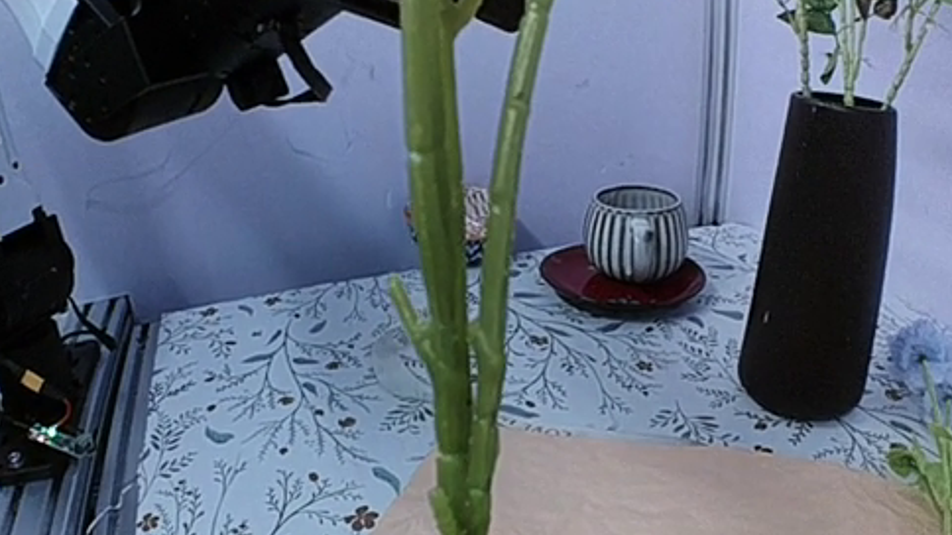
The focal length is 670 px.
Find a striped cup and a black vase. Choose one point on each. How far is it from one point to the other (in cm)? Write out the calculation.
Striped cup: pixel (636, 223), depth ~ 56.7 cm
Black vase: pixel (827, 229), depth ~ 36.3 cm
Gap in the image plane ~ 7.7 cm
Depth gap = 56.7 - 36.3 = 20.4 cm
Distance = sqrt(gap in the image plane**2 + depth gap**2) = sqrt(7.7**2 + 20.4**2) = 21.8 cm
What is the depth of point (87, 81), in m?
0.265
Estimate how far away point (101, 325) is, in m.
0.599
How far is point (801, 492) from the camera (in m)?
0.341
